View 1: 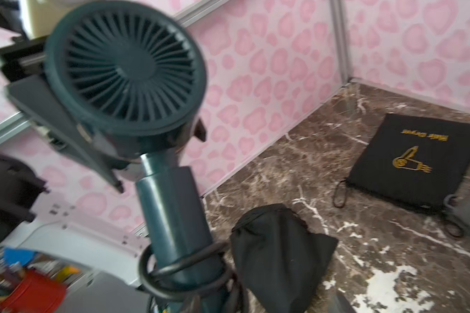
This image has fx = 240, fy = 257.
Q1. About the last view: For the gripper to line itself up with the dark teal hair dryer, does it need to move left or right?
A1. Left

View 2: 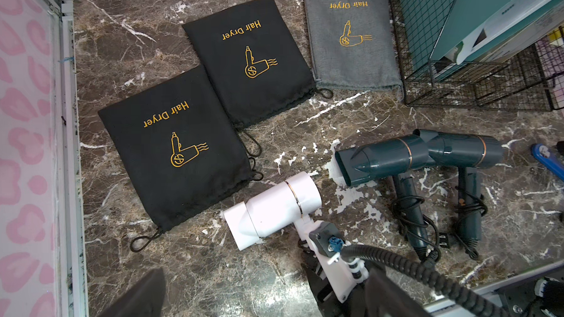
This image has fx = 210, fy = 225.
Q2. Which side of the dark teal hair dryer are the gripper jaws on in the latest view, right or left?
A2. Left

